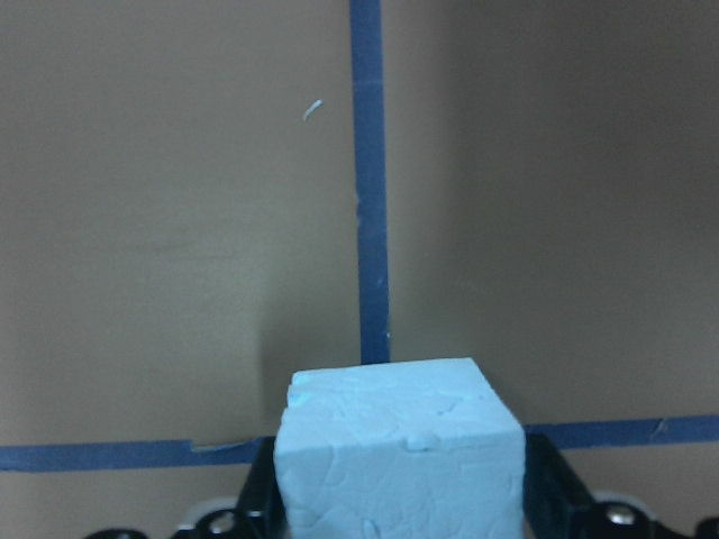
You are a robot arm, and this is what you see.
Prompt: Which is nearer in depth, the spot at pixel 600,514 or the spot at pixel 203,20?
Response: The spot at pixel 600,514

Prompt: Which is nearer in depth, the spot at pixel 375,521 or the spot at pixel 192,380?
Response: The spot at pixel 375,521

Prompt: What distance separates the spot at pixel 480,137 from the spot at pixel 203,20? (in metres) No need to be exact.
Response: 0.09 meters

